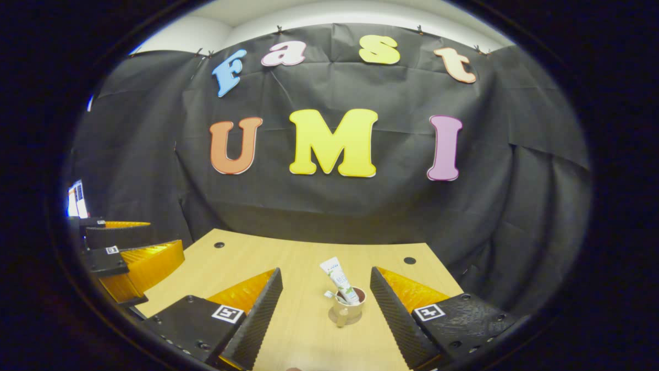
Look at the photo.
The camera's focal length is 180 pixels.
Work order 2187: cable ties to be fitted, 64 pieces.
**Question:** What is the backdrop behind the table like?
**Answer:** It is a black cloth or sheet hung up like a curtain.

**Question:** Which is nearer to us in this shot, the cup near (349, 310) or point (191, 158)? Reply in plain English.
**Answer:** Comparing how far the cup near (349, 310) and point (191, 158) are from the camera, the nearer is the cup near (349, 310).

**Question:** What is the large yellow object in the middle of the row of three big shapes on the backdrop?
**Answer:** It is a yellow letter M.

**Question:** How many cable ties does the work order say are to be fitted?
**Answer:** The work order says 64 pieces are to be fitted.

**Question:** Judging from the image, how far is the cup near (349, 310) from point (307, 146)? Reply in plain English.
**Answer:** The Euclidean distance from the cup near (349, 310) to point (307, 146) measures 66.7 centimeters.

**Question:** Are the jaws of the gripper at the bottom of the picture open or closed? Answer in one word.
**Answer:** Open

